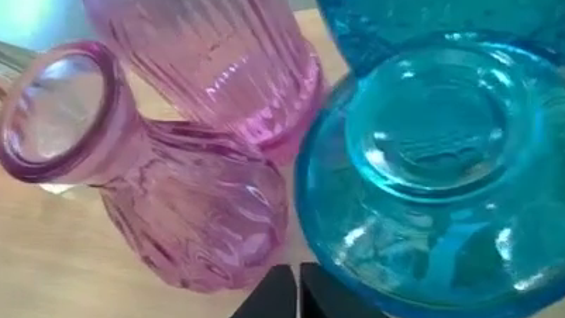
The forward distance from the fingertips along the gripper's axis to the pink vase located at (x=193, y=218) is 1.5 inches.
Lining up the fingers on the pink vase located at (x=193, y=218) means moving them 1.1 inches left and 0.0 inches up.
